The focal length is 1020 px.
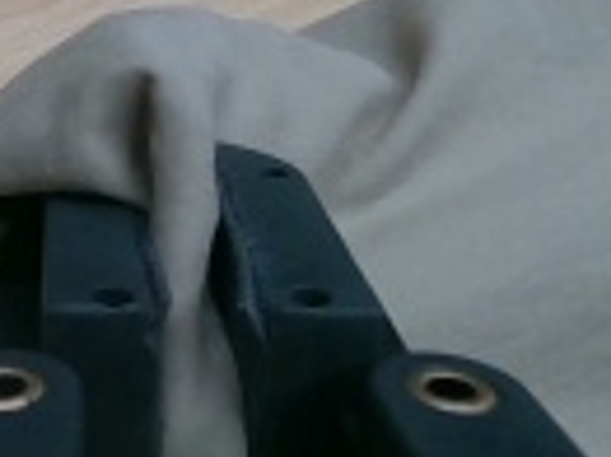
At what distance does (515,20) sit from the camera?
17.4 cm

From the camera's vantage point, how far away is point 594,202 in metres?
0.162

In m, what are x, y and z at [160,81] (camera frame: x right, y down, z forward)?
(-0.014, -0.014, 0.096)

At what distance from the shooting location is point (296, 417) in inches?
3.25

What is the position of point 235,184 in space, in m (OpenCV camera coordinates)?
(-0.007, -0.004, 0.100)

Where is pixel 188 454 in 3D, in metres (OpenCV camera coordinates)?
(-0.010, 0.019, 0.088)

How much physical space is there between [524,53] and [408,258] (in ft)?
0.179

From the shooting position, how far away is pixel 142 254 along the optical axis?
8.9 centimetres

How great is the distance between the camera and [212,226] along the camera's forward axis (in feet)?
0.316

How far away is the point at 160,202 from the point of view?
94 millimetres

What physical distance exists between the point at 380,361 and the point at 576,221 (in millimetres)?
84

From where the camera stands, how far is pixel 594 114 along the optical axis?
0.562 ft

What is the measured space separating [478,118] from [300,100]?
0.133 feet

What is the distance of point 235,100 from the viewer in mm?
113

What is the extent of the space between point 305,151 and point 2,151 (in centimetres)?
4.1

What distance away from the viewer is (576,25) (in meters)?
0.179
